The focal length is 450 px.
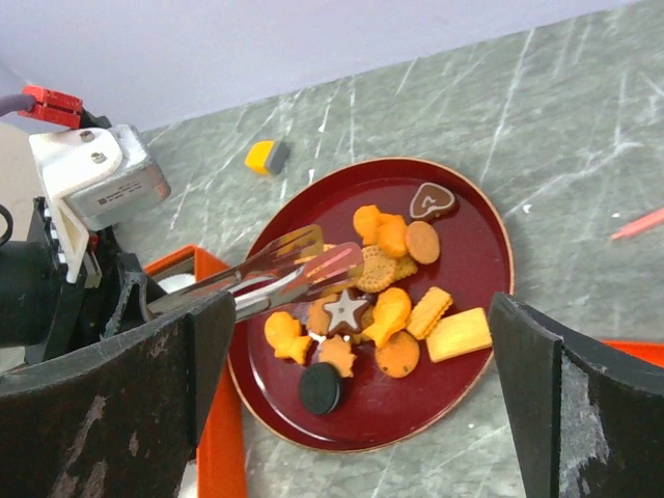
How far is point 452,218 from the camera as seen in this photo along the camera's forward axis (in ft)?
1.444

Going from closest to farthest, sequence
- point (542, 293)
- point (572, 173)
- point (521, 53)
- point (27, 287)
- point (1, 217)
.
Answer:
point (27, 287) → point (542, 293) → point (572, 173) → point (521, 53) → point (1, 217)

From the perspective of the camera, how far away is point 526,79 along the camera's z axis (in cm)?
48.2

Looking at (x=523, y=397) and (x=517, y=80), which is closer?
(x=523, y=397)

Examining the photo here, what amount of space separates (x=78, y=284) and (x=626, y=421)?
9.39 inches

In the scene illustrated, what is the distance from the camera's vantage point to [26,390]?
7.1 centimetres

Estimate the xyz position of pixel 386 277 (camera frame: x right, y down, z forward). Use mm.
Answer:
(52, 27, 419)

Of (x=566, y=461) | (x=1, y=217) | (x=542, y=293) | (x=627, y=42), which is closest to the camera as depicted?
(x=566, y=461)

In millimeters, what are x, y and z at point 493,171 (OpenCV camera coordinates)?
(166, -80, 447)

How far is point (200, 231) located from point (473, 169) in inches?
14.63

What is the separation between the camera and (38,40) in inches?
28.48

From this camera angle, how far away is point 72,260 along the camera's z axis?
22.9cm

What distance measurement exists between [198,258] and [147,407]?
428 mm

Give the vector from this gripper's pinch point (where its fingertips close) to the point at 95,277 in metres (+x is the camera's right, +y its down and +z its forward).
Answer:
(-0.126, -0.004, 0.086)

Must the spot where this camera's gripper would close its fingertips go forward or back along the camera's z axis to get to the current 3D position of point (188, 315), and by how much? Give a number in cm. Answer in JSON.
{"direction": "back", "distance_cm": 2.8}

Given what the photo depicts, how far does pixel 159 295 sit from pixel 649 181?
0.415 metres

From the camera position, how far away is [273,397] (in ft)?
1.468

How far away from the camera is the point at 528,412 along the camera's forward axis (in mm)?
107

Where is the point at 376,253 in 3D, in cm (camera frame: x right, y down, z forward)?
(4.4, 0.4, 43.4)

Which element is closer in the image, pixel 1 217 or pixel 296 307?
pixel 296 307

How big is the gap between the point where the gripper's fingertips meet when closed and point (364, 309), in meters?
0.273

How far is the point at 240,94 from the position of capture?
0.723 m

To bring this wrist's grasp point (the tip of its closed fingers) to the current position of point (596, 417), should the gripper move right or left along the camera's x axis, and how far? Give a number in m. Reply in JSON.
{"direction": "right", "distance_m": 0.036}

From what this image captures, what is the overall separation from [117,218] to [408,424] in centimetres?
27.3

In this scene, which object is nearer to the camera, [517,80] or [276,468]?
[276,468]

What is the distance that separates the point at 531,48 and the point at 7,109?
50.3 centimetres

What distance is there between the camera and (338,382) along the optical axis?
1.314 feet
